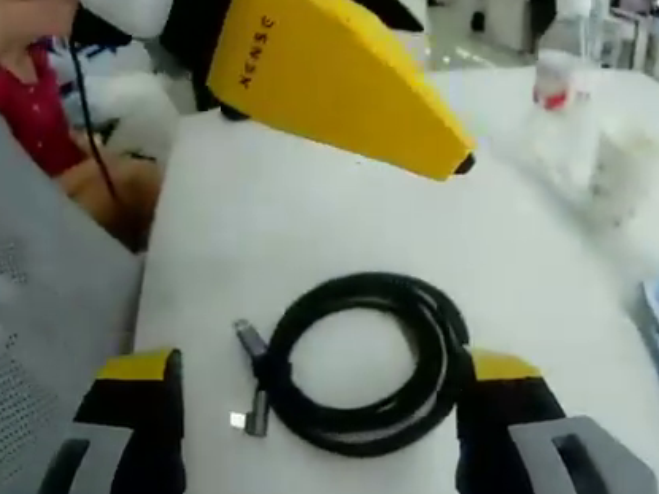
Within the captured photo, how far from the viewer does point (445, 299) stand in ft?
0.616

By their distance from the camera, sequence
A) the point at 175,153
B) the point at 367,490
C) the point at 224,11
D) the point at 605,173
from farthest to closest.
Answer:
the point at 175,153 > the point at 605,173 > the point at 367,490 > the point at 224,11

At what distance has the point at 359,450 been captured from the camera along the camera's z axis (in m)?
0.132

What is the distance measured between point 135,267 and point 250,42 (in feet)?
0.759

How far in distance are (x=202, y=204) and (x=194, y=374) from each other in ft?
0.518

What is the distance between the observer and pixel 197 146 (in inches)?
13.99

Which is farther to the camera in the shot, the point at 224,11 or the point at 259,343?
the point at 259,343

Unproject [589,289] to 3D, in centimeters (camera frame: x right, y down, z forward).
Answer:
(17.8, 3.6, 18.0)

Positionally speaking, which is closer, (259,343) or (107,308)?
(259,343)

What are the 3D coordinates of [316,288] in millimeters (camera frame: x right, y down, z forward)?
(-7, 24, 195)

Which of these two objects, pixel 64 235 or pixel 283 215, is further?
pixel 283 215

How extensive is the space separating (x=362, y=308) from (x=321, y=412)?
0.071 m

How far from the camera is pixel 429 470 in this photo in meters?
0.127

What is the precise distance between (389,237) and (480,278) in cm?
6.9

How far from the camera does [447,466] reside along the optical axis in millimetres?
127

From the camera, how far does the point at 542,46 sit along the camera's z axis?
0.685 ft

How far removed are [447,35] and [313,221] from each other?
14.104ft

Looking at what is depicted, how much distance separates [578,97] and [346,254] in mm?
233

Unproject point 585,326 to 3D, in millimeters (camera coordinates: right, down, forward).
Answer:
(160, 55, 163)

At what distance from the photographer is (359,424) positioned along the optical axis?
13.9 centimetres

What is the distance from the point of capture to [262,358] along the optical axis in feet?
0.511

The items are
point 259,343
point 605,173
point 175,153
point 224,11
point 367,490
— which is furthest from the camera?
point 175,153

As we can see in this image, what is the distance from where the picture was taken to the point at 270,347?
173mm
